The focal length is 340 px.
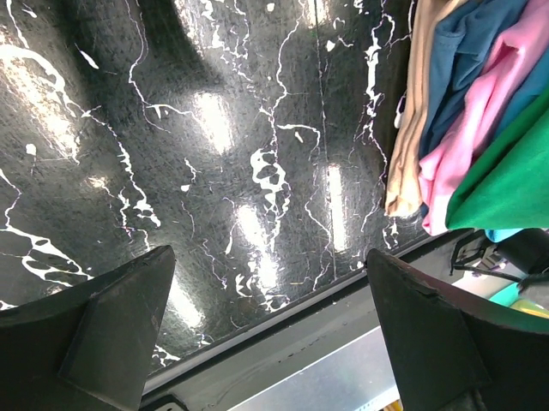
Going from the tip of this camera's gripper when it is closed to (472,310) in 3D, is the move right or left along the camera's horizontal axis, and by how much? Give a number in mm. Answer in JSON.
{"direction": "right", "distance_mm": 49}

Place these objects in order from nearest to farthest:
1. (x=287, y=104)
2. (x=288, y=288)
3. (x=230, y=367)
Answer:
(x=287, y=104)
(x=288, y=288)
(x=230, y=367)

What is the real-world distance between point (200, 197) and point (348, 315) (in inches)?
11.56

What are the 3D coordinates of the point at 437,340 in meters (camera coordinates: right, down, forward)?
(0.042, 0.034, 0.086)

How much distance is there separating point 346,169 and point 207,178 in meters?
0.122

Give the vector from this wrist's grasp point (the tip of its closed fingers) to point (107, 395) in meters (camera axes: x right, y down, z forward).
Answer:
(-0.045, 0.033, -0.058)

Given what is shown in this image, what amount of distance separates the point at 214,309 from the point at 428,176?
0.229 meters

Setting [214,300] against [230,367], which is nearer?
[214,300]

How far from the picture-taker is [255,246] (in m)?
0.299

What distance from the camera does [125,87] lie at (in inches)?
7.21

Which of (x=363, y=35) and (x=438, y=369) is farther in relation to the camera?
(x=363, y=35)

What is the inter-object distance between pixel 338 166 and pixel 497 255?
1.215ft

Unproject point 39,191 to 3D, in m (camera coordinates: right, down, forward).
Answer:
(-0.139, -0.010, 0.195)

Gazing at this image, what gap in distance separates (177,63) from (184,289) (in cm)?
18.8

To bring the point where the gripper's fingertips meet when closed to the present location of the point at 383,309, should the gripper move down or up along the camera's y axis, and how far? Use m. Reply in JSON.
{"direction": "down", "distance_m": 0.020}

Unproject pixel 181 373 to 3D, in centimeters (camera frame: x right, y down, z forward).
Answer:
(-10.6, 18.6, 37.3)

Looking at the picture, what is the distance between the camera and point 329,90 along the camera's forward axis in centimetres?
23.8

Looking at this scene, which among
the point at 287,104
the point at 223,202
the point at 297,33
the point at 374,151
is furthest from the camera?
the point at 374,151

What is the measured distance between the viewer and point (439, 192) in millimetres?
277

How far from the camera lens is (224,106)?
0.213 m

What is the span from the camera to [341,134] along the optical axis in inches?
10.45

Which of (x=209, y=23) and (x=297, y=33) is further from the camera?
(x=297, y=33)

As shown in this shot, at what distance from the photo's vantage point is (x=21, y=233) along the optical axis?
0.205m

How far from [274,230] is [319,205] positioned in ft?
0.154

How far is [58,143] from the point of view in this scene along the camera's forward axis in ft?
0.607

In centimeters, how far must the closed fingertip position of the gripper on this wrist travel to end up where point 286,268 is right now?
19.2

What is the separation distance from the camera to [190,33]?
0.594 ft
